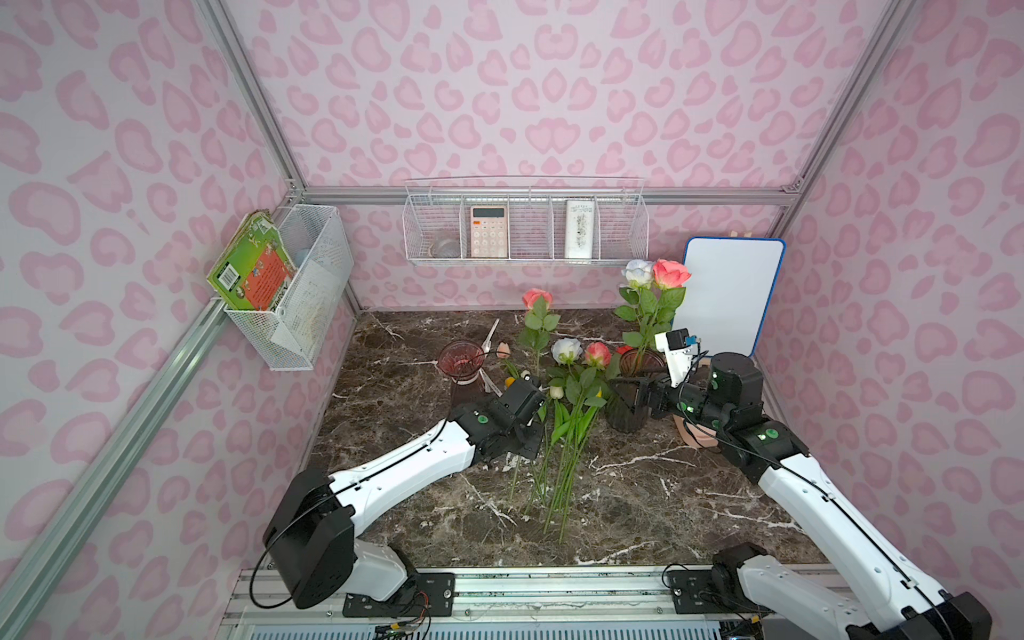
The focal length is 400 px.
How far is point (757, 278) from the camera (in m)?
0.91
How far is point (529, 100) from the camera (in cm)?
84.1
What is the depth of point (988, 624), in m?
0.38
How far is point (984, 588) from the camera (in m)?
0.61
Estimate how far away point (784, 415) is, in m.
1.04
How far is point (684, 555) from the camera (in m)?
0.80
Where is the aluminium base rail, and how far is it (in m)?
(492, 601), 0.748 m
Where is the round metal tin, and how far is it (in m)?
(445, 248), 0.950 m
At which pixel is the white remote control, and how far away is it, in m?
(579, 214), 0.937 m
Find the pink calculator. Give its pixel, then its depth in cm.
(488, 224), 95.5 cm
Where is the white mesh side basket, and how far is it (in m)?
(293, 334), 0.737 m
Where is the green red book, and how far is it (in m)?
(258, 268), 0.743 m
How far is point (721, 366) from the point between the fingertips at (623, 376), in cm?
19.8
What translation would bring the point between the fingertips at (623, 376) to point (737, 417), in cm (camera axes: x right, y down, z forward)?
12.0, 4.3, -17.2
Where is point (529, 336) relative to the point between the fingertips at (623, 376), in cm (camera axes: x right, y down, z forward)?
-17.2, -7.6, 18.5
